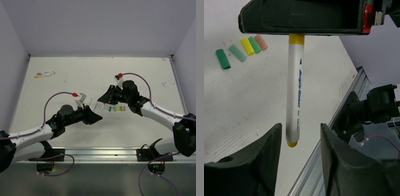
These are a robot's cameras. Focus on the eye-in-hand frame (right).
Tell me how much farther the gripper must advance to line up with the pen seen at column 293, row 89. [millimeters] 12 millimeters along the approach axis.
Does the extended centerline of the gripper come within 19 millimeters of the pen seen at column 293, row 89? No
